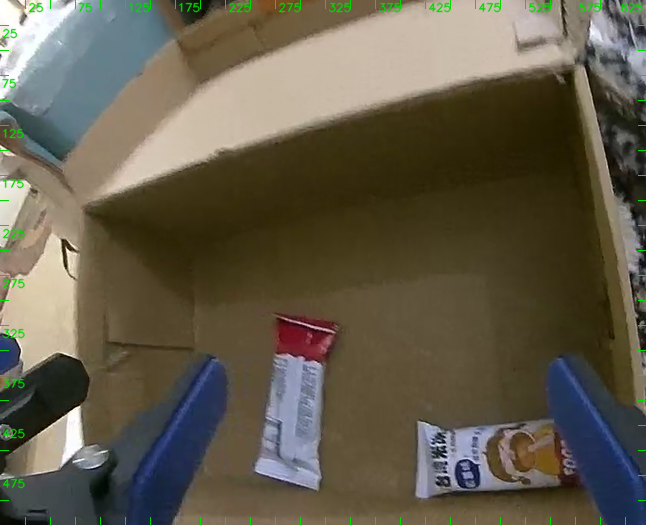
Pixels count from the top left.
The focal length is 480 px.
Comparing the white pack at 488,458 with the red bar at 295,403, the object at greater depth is the red bar.
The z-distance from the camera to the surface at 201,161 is 21.6cm.
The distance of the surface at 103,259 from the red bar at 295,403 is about 14.6cm.
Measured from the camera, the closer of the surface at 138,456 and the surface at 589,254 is the surface at 138,456.
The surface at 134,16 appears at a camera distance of 69.2cm.
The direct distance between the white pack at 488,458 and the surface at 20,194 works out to 290.1cm.
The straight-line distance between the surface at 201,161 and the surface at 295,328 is 11.6cm.
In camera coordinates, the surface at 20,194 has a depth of 237.5cm.
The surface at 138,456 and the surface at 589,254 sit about 21.8cm from each other.
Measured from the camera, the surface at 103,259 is 27.7cm away.
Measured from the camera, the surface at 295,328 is 28.2cm away.
